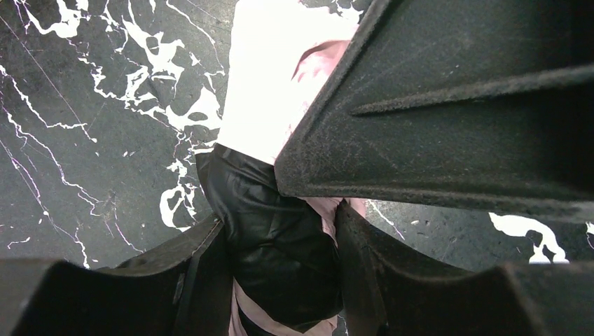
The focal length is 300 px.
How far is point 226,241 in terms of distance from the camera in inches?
4.31

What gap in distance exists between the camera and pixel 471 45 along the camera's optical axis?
0.189 ft

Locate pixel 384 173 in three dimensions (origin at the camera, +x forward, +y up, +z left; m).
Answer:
(0.078, -0.001, -0.024)

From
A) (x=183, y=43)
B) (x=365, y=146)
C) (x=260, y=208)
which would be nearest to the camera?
(x=365, y=146)

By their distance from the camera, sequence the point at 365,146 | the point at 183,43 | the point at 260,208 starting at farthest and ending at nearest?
1. the point at 183,43
2. the point at 260,208
3. the point at 365,146

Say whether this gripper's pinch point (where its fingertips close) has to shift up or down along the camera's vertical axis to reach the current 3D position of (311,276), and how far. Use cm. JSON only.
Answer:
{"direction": "down", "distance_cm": 2.2}

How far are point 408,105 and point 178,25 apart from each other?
13.3 cm

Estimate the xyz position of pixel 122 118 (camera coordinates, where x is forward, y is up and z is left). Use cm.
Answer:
(15.6, 2.7, 8.8)

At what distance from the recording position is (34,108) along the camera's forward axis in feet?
0.512

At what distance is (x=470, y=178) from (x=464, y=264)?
0.123m

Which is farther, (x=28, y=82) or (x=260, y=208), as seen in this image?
(x=28, y=82)

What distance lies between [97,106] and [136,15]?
5.1cm

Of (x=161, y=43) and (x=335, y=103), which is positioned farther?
(x=161, y=43)

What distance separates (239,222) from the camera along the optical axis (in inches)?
4.27

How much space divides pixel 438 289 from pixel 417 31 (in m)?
0.052

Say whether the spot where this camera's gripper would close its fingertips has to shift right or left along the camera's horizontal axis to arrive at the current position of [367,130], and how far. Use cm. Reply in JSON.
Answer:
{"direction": "right", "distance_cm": 2.2}

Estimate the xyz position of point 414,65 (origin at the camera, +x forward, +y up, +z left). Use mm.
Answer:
(66, 23, -27)

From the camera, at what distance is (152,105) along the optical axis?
156 millimetres

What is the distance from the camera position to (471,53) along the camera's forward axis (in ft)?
0.190

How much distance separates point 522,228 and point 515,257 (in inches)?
0.62

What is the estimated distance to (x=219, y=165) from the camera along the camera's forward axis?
113 millimetres

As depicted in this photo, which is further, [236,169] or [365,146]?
[236,169]

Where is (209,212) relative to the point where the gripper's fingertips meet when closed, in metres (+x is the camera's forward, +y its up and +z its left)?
(0.010, -0.004, 0.041)

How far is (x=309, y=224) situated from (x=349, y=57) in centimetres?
5.9

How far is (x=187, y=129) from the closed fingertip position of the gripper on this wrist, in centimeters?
6.5

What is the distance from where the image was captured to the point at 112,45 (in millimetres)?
154

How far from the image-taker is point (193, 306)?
7.3 cm
